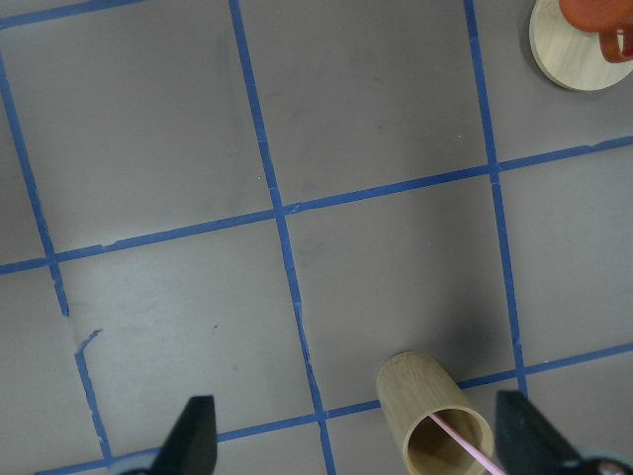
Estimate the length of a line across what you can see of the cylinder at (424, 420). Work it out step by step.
Actual size ≈ 7.7 cm
Edge pixels: (393, 434), (468, 401)
Size in pixels = √((468 − 393)² + (434 − 401)²) = 82 px
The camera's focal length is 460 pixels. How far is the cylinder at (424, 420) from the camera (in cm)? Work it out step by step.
Depth = focal length × actual size / size in pixels = 460 × 7.7 / 82 = 43.2 cm
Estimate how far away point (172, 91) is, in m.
0.471
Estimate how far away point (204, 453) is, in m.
0.130
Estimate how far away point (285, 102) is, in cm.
47.9
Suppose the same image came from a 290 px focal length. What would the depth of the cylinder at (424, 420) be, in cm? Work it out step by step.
Depth = focal length × actual size / size in pixels = 290 × 7.7 / 82 = 27.2 cm
